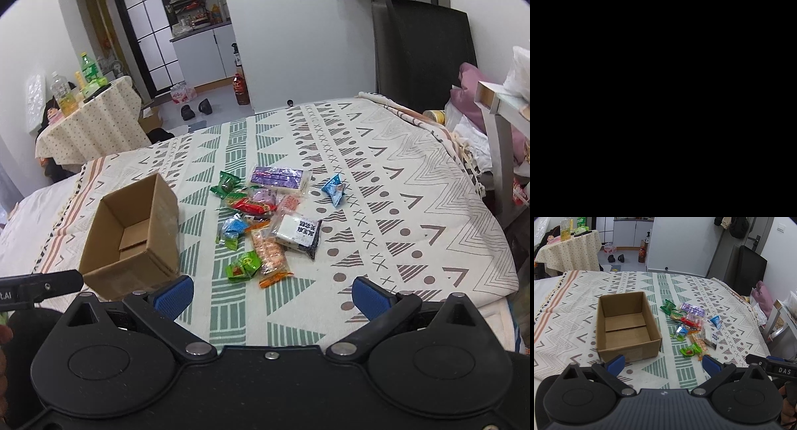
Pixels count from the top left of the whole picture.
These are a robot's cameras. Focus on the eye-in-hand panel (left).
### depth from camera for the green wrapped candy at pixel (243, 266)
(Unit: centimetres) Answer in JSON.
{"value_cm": 34.6}

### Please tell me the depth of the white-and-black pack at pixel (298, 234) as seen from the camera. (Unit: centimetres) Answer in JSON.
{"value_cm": 35.9}

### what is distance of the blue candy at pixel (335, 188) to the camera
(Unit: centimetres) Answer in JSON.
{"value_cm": 42.0}

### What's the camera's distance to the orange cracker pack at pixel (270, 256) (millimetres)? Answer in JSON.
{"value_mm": 353}

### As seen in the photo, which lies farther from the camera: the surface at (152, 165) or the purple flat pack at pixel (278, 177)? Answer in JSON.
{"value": "surface at (152, 165)"}

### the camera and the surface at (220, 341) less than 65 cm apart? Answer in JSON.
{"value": true}

